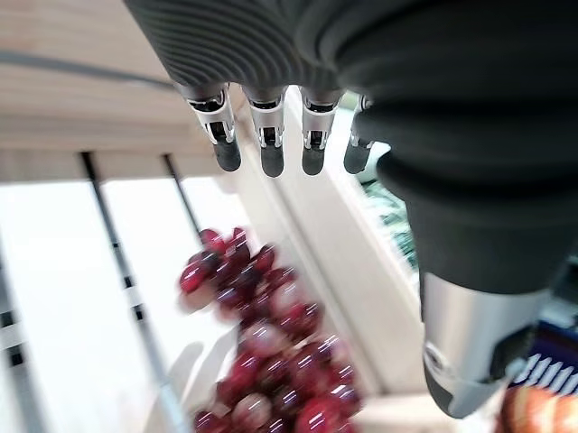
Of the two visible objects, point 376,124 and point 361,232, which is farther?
point 361,232

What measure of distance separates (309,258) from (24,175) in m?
0.251

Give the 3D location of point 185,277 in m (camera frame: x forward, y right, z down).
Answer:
(0.241, -0.094, 0.037)

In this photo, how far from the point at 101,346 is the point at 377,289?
216mm

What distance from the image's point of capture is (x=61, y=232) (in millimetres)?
211

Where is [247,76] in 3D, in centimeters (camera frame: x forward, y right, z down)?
(7.6, -1.3, -4.3)

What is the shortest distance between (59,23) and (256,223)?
0.713 feet

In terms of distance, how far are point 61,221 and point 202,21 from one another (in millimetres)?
223

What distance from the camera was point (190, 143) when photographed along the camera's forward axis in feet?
1.032

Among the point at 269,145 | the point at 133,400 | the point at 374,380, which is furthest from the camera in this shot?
the point at 374,380

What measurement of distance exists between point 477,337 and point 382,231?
178 mm

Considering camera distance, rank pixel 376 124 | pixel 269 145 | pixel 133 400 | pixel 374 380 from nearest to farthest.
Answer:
pixel 376 124 < pixel 269 145 < pixel 133 400 < pixel 374 380

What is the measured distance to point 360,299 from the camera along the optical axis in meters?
0.265

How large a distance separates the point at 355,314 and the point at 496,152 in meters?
0.240

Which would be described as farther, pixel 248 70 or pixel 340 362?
pixel 340 362

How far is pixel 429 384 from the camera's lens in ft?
0.287

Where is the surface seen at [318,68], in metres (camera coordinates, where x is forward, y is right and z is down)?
(0.071, 0.006, -0.042)

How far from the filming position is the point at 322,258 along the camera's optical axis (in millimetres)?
295

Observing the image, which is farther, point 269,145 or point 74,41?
point 74,41

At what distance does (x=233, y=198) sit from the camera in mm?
316

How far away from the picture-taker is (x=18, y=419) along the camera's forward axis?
0.526 ft

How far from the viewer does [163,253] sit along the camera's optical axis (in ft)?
0.805

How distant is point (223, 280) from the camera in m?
0.256
